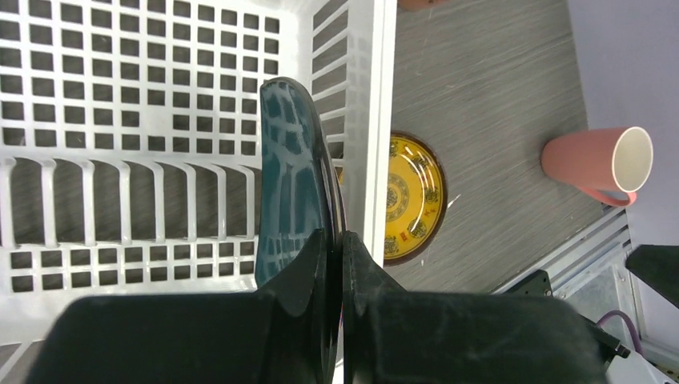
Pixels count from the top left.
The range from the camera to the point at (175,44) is three hundred millimetres.
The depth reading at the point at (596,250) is five hundred seventy-six millimetres.
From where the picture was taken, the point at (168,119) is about three hundred four millimetres away.
